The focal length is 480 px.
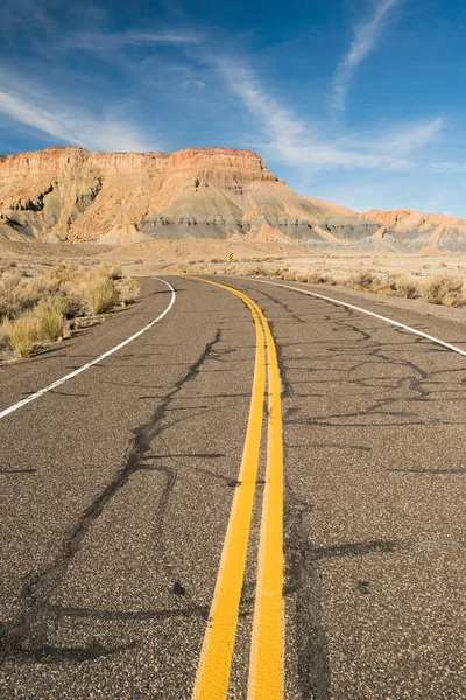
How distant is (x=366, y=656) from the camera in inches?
82.4

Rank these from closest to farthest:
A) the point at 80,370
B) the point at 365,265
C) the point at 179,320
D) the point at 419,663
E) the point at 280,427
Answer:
the point at 419,663 → the point at 280,427 → the point at 80,370 → the point at 179,320 → the point at 365,265

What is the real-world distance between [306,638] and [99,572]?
4.00 feet

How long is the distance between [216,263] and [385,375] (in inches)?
2447

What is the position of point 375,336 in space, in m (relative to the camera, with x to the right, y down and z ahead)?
(2.94, -0.28, 9.84)

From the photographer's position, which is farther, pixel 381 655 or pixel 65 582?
pixel 65 582

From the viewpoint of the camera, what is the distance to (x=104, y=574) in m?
2.68

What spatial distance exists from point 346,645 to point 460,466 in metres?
2.26

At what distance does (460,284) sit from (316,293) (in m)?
5.80

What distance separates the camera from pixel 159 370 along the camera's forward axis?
759cm

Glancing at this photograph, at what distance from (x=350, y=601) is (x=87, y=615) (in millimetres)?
1316

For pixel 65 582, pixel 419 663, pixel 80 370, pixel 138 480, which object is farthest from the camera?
pixel 80 370

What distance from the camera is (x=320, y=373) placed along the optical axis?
712cm

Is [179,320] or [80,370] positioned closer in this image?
[80,370]

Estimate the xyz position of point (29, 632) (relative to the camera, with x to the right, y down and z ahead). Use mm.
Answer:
(-972, 1351, 2283)

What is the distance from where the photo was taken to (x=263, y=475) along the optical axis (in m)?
3.81

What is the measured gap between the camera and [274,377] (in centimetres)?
691

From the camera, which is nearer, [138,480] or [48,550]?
[48,550]

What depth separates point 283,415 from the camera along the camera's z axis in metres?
5.28

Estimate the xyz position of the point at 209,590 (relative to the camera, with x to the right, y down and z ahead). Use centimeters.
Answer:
(-13, 126, 250)

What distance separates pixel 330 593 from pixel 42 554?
172 centimetres

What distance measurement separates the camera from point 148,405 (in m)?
5.80

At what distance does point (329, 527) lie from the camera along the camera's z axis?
307 centimetres
